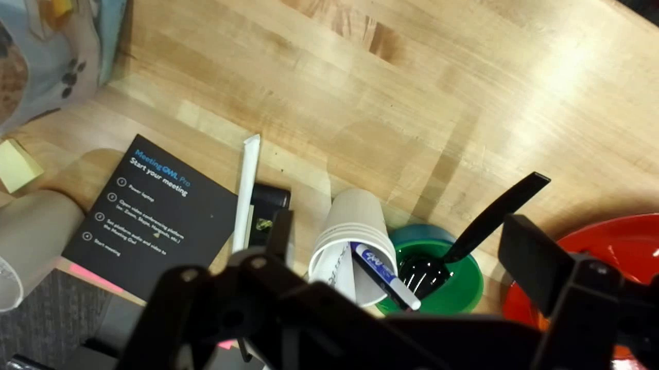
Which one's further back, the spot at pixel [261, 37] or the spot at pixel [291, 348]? The spot at pixel [261, 37]
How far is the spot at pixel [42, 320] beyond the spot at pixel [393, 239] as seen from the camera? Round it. 167 centimetres
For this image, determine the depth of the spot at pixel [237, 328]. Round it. 11 centimetres
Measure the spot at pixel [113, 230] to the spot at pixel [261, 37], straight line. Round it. 27 centimetres
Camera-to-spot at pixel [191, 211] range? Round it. 43 centimetres
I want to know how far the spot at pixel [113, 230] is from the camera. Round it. 43 centimetres
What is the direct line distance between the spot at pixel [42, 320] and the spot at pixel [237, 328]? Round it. 260 centimetres
